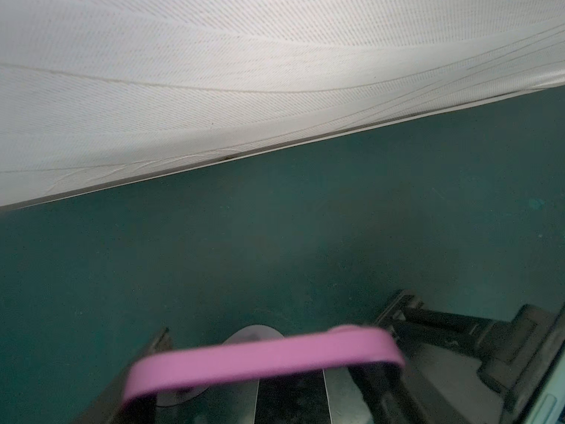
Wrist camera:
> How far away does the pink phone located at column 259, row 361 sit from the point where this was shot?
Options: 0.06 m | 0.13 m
0.06 m
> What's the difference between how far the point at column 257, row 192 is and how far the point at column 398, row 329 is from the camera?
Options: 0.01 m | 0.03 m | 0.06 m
0.06 m
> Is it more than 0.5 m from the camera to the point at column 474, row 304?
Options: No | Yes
No
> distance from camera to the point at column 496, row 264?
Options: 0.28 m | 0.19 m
0.28 m
